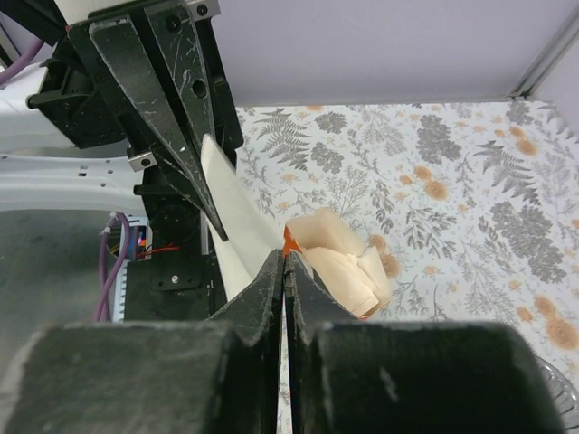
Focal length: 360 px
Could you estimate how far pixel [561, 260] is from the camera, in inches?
22.3in.
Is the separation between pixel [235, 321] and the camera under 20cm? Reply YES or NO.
YES.
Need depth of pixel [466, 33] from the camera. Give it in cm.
67.6cm.
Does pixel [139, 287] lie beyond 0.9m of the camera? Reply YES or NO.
NO.
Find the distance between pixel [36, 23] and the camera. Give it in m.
0.238m.
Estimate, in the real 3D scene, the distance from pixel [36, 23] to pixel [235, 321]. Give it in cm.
27.3cm.
